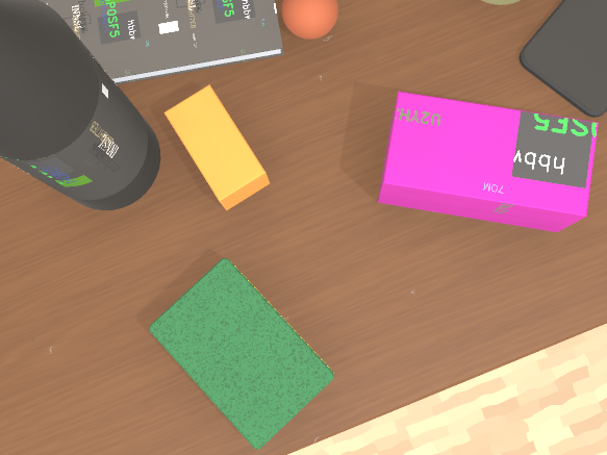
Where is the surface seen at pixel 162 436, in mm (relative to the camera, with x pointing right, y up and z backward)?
(-95, -141, -540)

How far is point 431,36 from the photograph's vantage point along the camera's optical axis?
577 millimetres

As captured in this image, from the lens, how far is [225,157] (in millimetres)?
530

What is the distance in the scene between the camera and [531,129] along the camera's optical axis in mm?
495

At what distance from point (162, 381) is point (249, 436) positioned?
7.8 cm

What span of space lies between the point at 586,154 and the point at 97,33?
34.4cm

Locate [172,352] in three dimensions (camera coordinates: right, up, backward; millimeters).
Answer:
(-85, -81, -518)

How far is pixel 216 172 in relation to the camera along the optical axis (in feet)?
1.735

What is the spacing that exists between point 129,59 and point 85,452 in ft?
0.898

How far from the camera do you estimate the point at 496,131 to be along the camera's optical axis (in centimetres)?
49.6

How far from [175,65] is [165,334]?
0.191 meters

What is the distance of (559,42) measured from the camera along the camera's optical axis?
564 millimetres

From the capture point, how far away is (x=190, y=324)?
52.0 cm

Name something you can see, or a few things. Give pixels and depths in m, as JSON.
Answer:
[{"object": "bottle", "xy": [16, 81], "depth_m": 0.358}, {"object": "ball", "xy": [309, 9], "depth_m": 0.543}, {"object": "box", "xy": [488, 162], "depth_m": 0.493}, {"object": "sponge", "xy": [242, 353], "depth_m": 0.516}]

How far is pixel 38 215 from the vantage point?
0.567 metres
